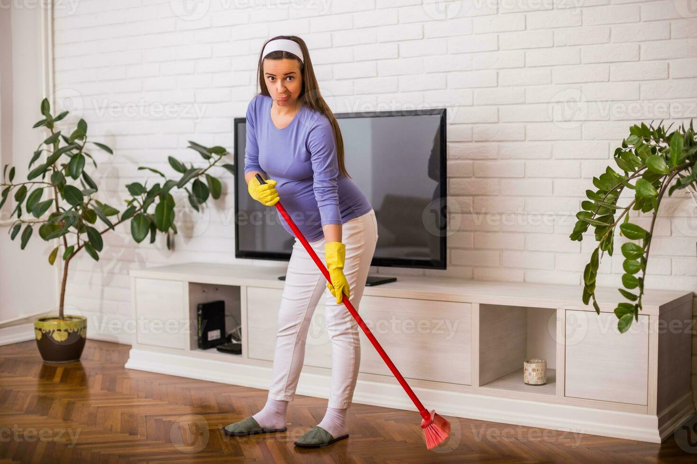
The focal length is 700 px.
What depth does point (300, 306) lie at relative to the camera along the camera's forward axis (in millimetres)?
2449

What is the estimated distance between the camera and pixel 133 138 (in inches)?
159

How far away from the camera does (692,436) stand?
2.47 meters

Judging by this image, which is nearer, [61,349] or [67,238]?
[61,349]

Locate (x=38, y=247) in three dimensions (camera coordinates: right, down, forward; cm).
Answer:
(-184, 9, 418)

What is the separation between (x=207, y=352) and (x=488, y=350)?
1.36m

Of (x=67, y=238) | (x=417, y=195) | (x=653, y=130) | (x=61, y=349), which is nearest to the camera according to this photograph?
(x=653, y=130)

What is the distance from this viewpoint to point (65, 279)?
12.2 ft

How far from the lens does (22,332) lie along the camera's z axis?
13.5ft

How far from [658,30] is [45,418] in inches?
110

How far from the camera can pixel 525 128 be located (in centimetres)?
298

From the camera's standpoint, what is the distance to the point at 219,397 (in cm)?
302

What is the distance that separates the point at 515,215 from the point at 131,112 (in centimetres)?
228

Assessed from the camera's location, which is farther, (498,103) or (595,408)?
(498,103)

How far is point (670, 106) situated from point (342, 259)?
1457 mm

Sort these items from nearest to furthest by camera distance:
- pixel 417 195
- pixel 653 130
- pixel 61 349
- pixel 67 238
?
pixel 653 130, pixel 417 195, pixel 61 349, pixel 67 238

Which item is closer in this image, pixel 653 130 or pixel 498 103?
pixel 653 130

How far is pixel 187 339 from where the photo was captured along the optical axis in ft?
11.0

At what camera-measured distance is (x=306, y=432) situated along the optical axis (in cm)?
245

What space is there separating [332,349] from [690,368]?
143cm

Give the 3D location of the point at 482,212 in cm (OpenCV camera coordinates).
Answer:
(59, -9, 309)

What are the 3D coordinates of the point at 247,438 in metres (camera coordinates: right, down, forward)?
(-0.35, 0.72, 2.47)

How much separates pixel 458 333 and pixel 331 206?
0.83m
